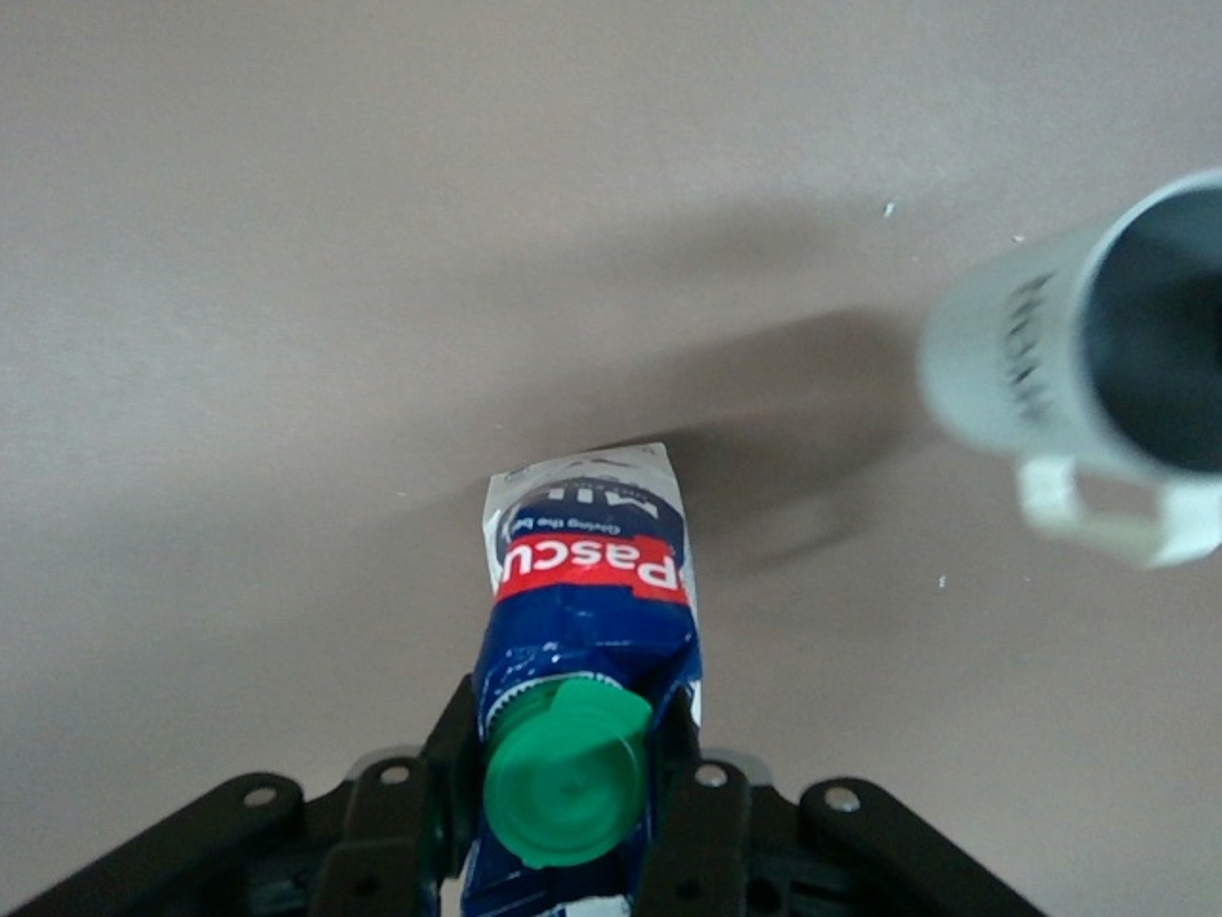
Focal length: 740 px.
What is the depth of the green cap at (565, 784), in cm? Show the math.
Real size ≈ 3.1 cm
Edge pixels: (561, 866), (571, 677)
Size in pixels = sqrt((571 - 561)^2 + (866 - 677)^2) = 189 px
Distance from the camera = focal length * real size / size in pixels = 740 * 3.1 / 189 = 12.1 cm
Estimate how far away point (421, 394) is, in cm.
33.2
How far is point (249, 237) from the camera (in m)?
0.315
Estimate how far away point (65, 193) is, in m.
0.305
